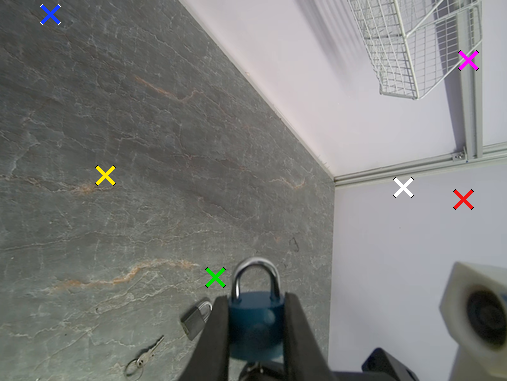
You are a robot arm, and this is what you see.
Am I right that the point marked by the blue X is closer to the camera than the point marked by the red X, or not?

yes

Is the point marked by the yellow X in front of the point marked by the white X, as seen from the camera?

yes

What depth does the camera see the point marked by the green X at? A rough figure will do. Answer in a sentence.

That's 37 cm.

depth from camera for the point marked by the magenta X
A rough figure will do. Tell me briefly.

40 cm, roughly.

